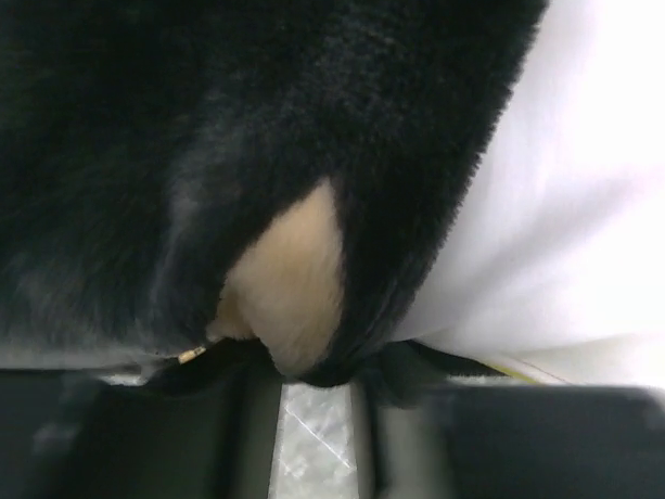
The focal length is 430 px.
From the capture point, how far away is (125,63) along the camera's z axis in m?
0.11

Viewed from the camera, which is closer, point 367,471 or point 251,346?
point 367,471

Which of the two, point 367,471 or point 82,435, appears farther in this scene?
point 367,471

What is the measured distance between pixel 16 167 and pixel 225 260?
0.06m

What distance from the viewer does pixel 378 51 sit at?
105mm

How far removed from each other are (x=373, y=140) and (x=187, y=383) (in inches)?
2.78

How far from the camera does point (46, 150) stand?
0.11 metres

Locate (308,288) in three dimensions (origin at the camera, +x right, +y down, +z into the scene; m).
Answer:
(-0.006, 0.010, 0.106)

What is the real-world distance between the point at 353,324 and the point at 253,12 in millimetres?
83

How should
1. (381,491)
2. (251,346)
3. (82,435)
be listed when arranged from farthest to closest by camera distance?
(251,346)
(381,491)
(82,435)

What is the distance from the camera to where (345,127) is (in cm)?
10.7

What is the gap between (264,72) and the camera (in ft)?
0.36

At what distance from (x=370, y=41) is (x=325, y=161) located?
0.03 meters

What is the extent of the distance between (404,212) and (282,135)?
3.7 centimetres

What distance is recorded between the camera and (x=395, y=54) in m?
0.11

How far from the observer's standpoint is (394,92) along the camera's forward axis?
106 mm

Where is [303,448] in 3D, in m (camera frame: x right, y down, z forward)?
(-0.014, 0.093, 0.197)

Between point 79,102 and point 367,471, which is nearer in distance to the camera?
point 367,471

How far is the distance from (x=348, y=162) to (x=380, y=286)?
0.107ft

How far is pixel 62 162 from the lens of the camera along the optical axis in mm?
114

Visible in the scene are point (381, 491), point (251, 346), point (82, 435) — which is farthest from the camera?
point (251, 346)

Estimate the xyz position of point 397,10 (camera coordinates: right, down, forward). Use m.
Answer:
(0.016, -0.059, 0.104)

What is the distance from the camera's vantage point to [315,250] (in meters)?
0.10
